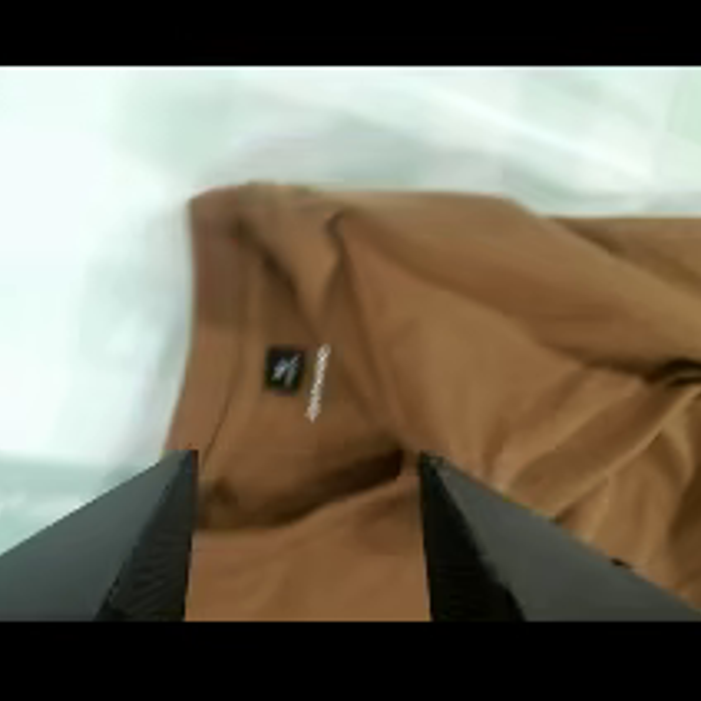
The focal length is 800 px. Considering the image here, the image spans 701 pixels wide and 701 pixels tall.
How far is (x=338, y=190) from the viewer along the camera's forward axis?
0.310m

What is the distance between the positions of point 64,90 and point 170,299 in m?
0.081

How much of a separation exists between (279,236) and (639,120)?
185mm

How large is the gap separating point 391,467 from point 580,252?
118 mm

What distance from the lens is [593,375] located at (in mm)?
357

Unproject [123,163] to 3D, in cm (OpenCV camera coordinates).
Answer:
(-8.1, -6.7, 28.2)

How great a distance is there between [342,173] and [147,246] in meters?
0.082

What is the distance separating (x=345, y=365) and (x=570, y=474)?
114mm

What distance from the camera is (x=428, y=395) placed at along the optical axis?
0.316 m

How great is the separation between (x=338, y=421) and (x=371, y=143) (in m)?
0.112

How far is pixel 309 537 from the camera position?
31.9 cm

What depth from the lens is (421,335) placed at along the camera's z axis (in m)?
0.313

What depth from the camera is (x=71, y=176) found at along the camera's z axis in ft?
0.901

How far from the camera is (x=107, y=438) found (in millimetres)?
297

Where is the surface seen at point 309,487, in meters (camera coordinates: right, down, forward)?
(-0.017, 0.055, 0.319)

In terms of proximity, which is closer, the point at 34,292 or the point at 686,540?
the point at 34,292

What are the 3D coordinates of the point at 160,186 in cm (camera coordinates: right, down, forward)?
(-6.9, -6.0, 28.8)

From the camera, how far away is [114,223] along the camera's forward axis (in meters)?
0.284

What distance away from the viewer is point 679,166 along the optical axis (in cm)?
38.4
